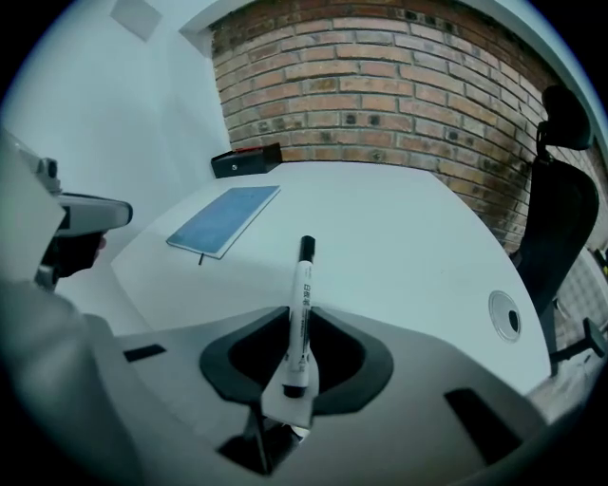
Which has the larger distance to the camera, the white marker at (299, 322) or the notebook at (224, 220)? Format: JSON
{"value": "notebook"}
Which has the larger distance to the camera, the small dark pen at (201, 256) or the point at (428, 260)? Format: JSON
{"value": "small dark pen at (201, 256)"}
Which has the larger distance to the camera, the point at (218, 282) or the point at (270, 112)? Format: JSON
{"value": "point at (270, 112)"}
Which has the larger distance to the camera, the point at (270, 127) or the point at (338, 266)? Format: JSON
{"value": "point at (270, 127)"}
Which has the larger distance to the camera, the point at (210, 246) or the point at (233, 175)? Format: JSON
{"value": "point at (233, 175)"}
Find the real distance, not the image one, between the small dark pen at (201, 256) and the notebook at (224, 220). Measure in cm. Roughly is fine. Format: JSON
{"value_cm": 8}
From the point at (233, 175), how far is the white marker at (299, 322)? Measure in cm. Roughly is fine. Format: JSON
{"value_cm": 54}
